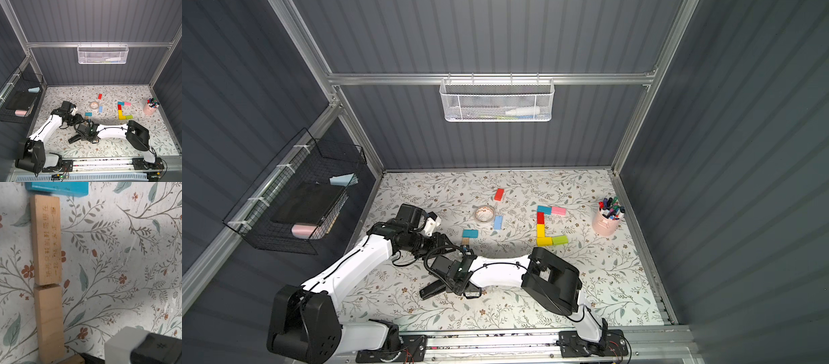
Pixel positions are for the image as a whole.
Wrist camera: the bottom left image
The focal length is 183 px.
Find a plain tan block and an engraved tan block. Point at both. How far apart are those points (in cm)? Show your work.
Plain tan block: pixel (50, 323), depth ≈ 18.3 cm
Engraved tan block: pixel (46, 240), depth ≈ 16.6 cm
Gap across the image ≈ 7.4 cm
Depth gap = 18.3 − 16.6 = 1.7 cm
Distance = √(gap across the image² + depth gap²) = √(7.4² + 1.7²) = 7.6 cm
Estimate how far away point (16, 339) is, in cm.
18.1
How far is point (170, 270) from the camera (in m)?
0.311
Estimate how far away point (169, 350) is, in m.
0.099
